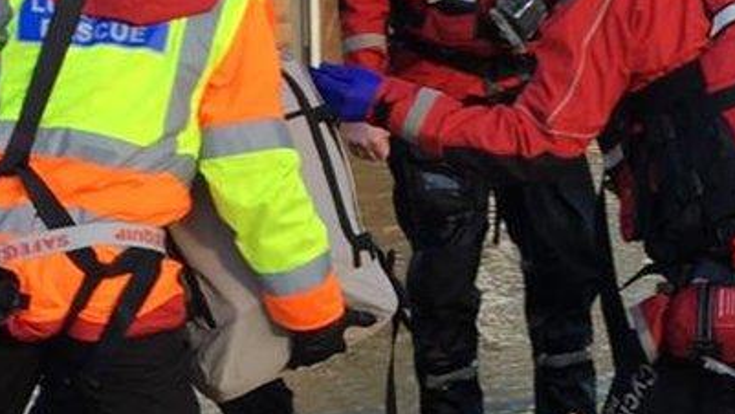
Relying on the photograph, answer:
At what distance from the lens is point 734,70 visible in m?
4.15

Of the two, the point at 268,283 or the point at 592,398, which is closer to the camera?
the point at 268,283

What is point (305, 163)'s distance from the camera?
4.84 metres

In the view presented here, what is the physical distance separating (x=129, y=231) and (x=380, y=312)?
101cm

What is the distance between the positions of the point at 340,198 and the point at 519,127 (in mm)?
664

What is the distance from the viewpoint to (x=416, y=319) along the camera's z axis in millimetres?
5806

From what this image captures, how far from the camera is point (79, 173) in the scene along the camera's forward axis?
3.82 m

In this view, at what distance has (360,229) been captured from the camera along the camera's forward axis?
16.0 ft

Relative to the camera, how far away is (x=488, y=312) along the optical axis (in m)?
8.19

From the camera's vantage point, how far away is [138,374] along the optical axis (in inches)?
156

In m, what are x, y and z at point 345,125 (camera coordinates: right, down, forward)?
(-0.05, -0.20, 4.97)

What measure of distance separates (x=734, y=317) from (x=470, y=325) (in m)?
1.85

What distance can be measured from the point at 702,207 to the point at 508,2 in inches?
62.6

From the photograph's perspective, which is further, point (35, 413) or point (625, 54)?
point (35, 413)

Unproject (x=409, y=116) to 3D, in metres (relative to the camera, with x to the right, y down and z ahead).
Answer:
(0.10, -0.21, 4.65)

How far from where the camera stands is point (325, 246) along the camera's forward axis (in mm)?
4170

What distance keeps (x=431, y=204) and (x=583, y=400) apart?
2.47 feet

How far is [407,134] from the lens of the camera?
15.2 feet

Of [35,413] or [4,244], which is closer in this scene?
[4,244]

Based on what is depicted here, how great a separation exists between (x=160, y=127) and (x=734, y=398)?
134cm

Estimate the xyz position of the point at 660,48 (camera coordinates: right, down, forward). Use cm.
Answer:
(60, -33, 416)
